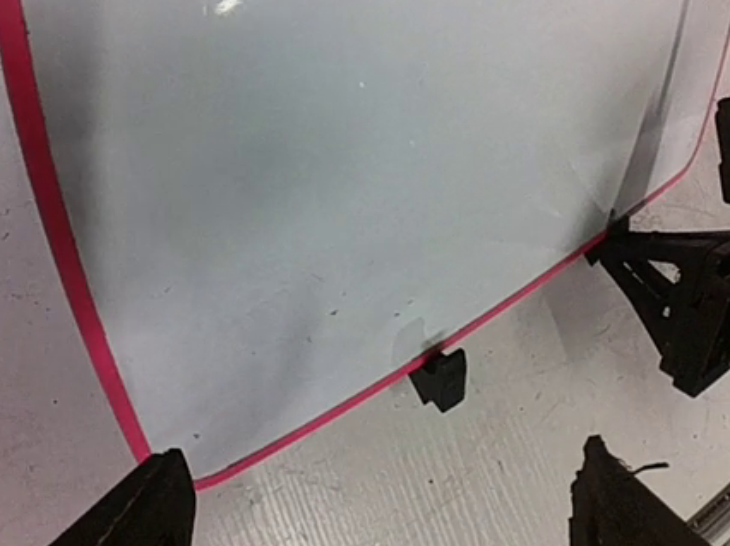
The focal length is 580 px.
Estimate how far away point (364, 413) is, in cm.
27.0
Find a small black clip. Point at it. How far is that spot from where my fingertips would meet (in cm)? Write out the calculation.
Where the fingertips would meet: at (388, 483), depth ≈ 9.4 cm
Small black clip: at (437, 379), depth ≈ 24.4 cm
Forward = object depth - fingertip depth = 24.4 - 9.4 = 15.0 cm
Right of the fingertips ≈ 2.2 cm
Down from the fingertips ≈ 3.1 cm
Distance = √(forward² + right² + down²) = √(15.0² + 2.2² + 3.1²) = 15.5 cm
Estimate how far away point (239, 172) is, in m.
0.136
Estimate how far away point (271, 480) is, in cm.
24.2
